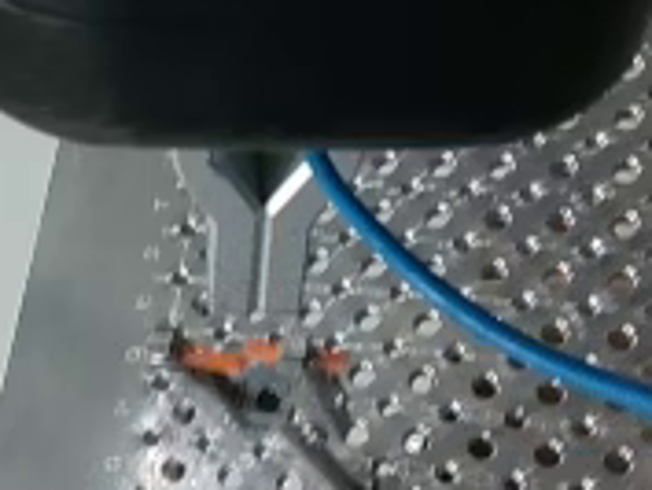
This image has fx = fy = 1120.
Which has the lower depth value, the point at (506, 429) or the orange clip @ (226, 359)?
orange clip @ (226, 359)
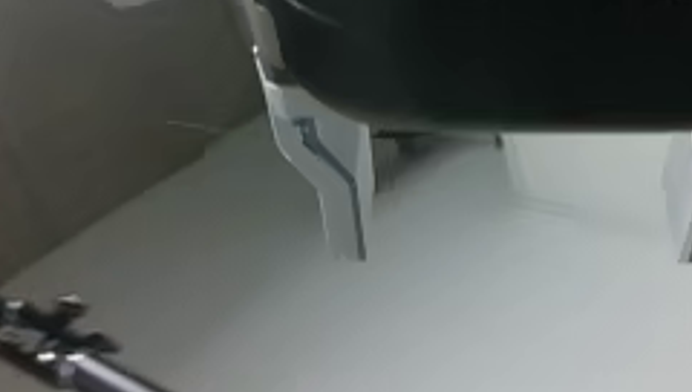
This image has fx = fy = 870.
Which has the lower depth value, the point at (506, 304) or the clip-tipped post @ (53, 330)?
clip-tipped post @ (53, 330)
